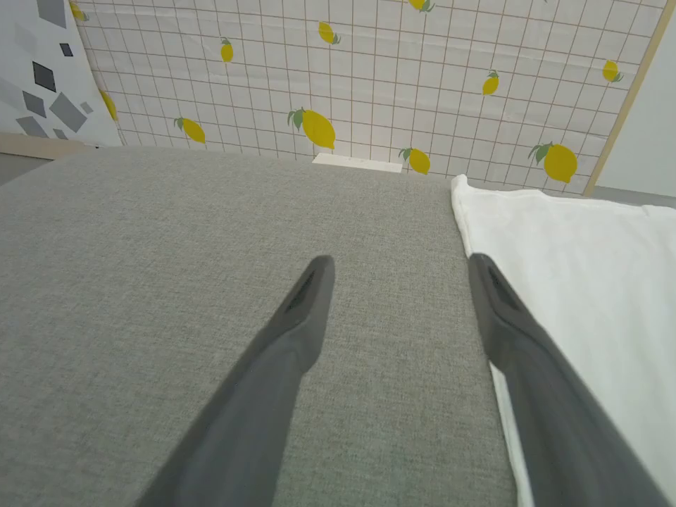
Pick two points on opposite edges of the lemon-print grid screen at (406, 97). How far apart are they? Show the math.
Physical size ≈ 127.3 cm
Opposite edges: (110, 97), (634, 97)
Size in pixels = 634 - 110 = 524 px
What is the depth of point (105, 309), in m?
0.189
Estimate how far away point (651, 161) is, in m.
0.958
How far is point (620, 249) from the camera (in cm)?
27.1
